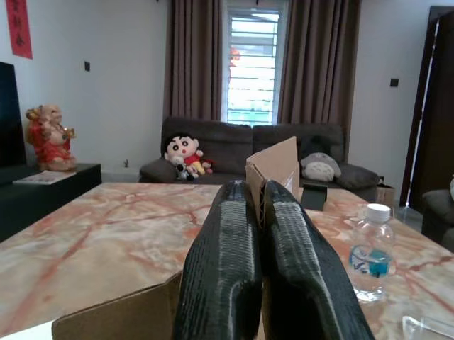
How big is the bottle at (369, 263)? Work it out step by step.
Physical size: about 14.3 cm
Edges: (363, 301), (379, 204)
Size in pixels = sqrt((379 - 363)^2 + (301 - 204)^2) = 98 px
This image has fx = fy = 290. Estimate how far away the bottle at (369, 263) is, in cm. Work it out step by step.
Depth = focal length * physical size / size in pixels = 290 * 14.3 / 98 = 42.3 cm
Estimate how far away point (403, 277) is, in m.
0.481
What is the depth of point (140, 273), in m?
0.462
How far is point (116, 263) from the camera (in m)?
0.489
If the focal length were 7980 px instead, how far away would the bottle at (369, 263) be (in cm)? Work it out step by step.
Depth = focal length * physical size / size in pixels = 7980 * 14.3 / 98 = 1164.4 cm
